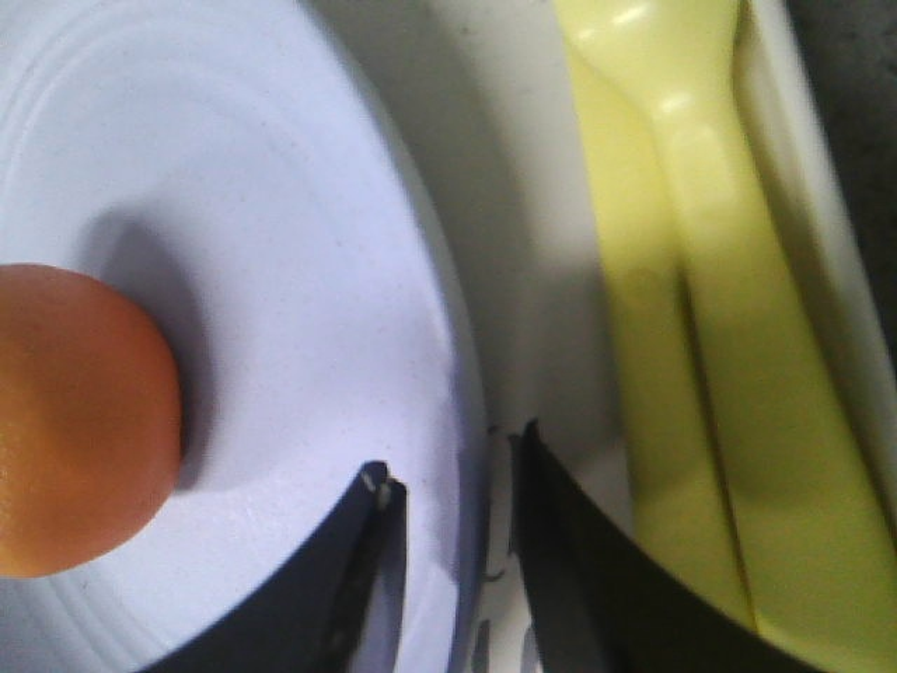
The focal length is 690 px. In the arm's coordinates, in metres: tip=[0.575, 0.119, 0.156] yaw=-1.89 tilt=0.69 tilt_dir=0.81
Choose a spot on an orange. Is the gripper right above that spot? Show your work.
Orange: at (88, 372)
Going straight down, the gripper lands at: (488, 496)
Gap right in the picture ≈ -0.077 m
Gap up in the picture ≈ 0.021 m
Picture right, in the arm's axes = (cos(yaw), sin(yaw)) = (cos(-1.89), sin(-1.89)) = (-0.314, -0.949)
Picture up, in the arm's axes = (-sin(yaw), cos(yaw)) = (0.949, -0.314)
Move = gap right × picture right + gap up × picture up = -0.077 × (-0.314, -0.949) + 0.021 × (0.949, -0.314) = (0.044, 0.066) m
New position = tip + move = (0.575, 0.119) + (0.044, 0.066) = (0.619, 0.185) m
Length of the move = √(0.044² + 0.066²) = 0.079 m
Lined up (within 0.02 m)? 0.079 ≥ 0.02, so no
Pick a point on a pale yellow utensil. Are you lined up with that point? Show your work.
Pale yellow utensil: at (815, 539)
Going straight down, the gripper lands at: (488, 496)
Gap right in the picture ≈ 0.051 m
Gap up in the picture ≈ 0.002 m
Picture right, in the arm's axes = (cos(yaw), sin(yaw)) = (cos(-1.89), sin(-1.89)) = (-0.314, -0.949)
Picture up, in the arm's axes = (-sin(yaw), cos(yaw)) = (0.949, -0.314)
Move = gap right × picture right + gap up × picture up = 0.051 × (-0.314, -0.949) + 0.002 × (0.949, -0.314) = (-0.014, -0.049) m
New position = tip + move = (0.575, 0.119) + (-0.014, -0.049) = (0.561, 0.070) m
Length of the move = √((-0.014)² + (-0.049)²) = 0.051 m
Lined up (within 0.02 m)? 0.051 ≥ 0.02, so no
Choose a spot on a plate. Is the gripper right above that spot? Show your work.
Plate: at (201, 154)
Going straight down, the gripper lands at: (488, 496)
Gap right in the picture ≈ -0.077 m
Gap up in the picture ≈ 0.068 m
Picture right, in the arm's axes = (cos(yaw), sin(yaw)) = (cos(-1.89), sin(-1.89)) = (-0.314, -0.949)
Picture up, in the arm's axes = (-sin(yaw), cos(yaw)) = (0.949, -0.314)
Move = gap right × picture right + gap up × picture up = -0.077 × (-0.314, -0.949) + 0.068 × (0.949, -0.314) = (0.089, 0.052) m
New position = tip + move = (0.575, 0.119) + (0.089, 0.052) = (0.664, 0.171) m
Length of the move = √(0.089² + 0.052²) = 0.103 m
Lined up (within 0.02 m)? 0.103 ≥ 0.02, so no
